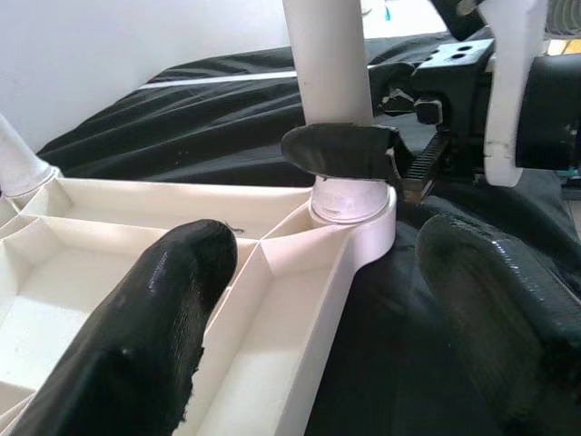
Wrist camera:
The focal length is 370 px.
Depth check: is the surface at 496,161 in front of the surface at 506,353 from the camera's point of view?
No

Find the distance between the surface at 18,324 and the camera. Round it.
26 centimetres

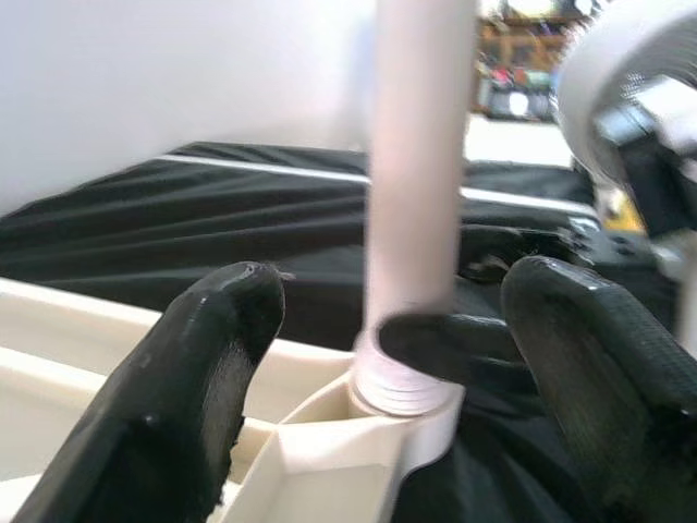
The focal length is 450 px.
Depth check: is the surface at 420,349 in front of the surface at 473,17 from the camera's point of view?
No

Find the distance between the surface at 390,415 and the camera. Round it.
21 centimetres

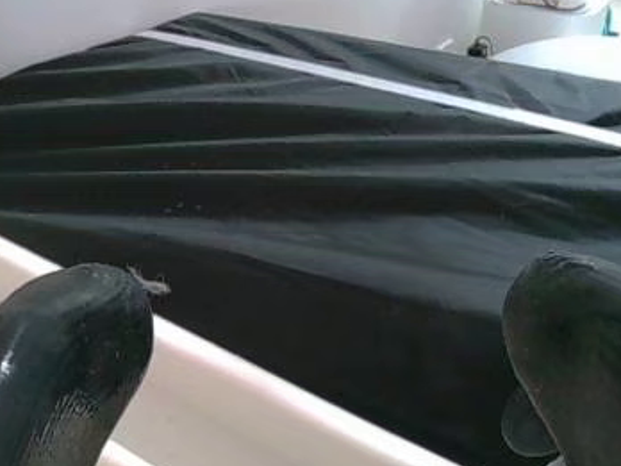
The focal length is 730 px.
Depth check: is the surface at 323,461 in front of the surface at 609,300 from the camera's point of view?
No

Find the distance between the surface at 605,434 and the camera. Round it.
8 centimetres

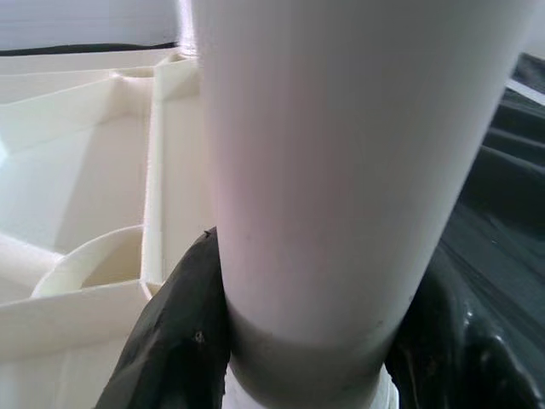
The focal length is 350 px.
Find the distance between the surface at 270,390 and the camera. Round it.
7 centimetres

